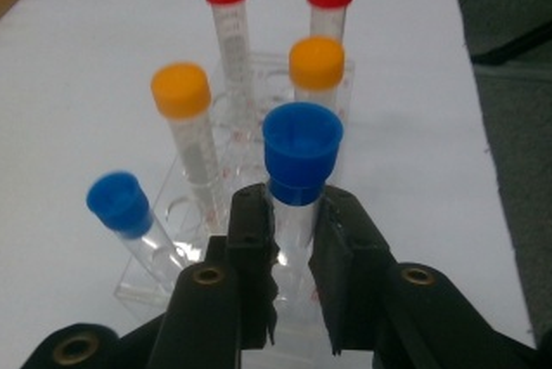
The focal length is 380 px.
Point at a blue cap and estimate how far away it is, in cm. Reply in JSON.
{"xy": [301, 125], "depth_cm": 7.2}
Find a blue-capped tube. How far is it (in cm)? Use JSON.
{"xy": [118, 203], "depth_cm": 11.2}
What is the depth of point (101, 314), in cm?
21.1
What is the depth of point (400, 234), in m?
0.23
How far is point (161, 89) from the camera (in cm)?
13.5
